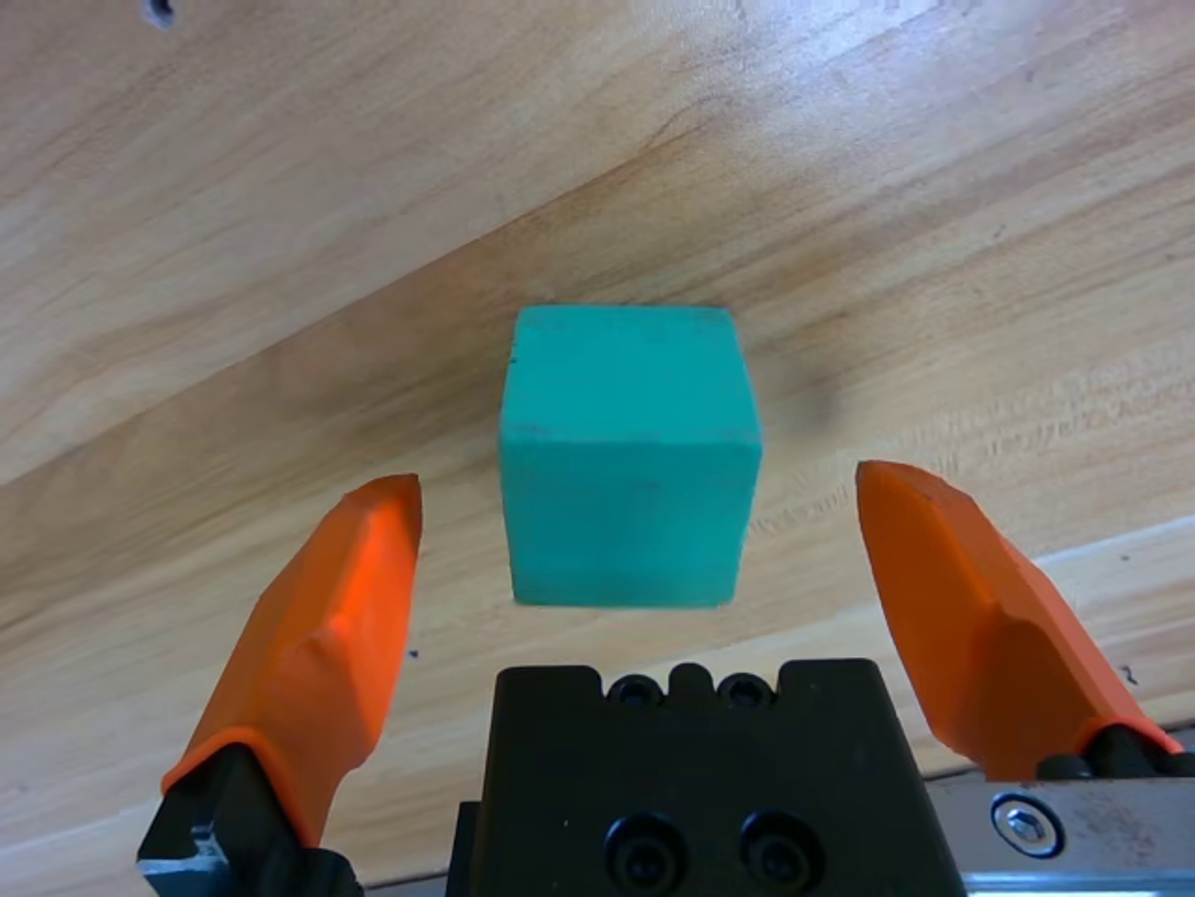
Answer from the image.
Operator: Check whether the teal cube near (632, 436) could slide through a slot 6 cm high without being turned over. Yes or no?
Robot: Yes.
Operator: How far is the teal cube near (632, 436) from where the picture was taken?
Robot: Around 11.1 cm.
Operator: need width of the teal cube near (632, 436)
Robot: Just about 3.9 cm.
